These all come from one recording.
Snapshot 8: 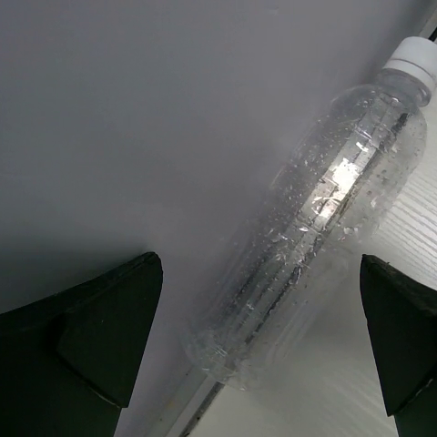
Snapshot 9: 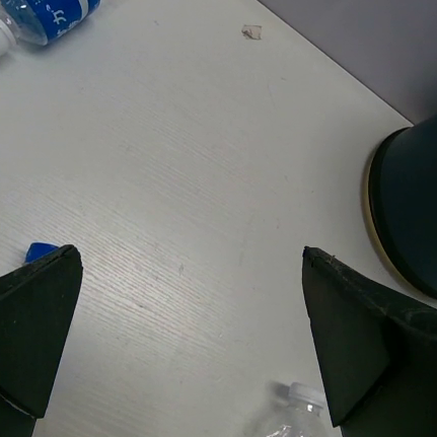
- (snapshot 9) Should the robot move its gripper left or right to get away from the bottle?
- Left.
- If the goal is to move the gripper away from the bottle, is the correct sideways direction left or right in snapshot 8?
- Left.
